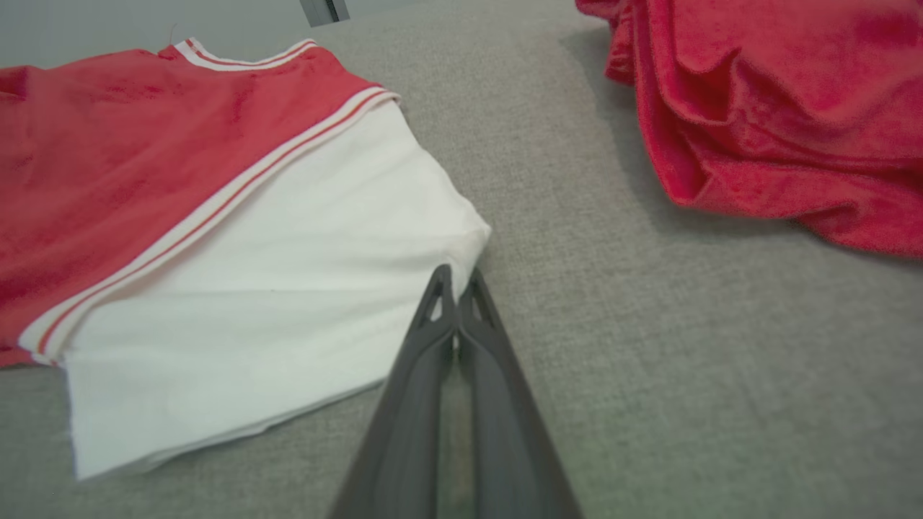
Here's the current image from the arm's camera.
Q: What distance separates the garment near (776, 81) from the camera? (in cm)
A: Around 8.6 cm.
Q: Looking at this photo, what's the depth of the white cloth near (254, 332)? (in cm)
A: I'd estimate 10.3 cm.
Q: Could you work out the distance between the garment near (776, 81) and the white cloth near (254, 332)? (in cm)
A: Roughly 15.6 cm in a straight line.
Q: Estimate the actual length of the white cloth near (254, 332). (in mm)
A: My estimate is 132 mm.
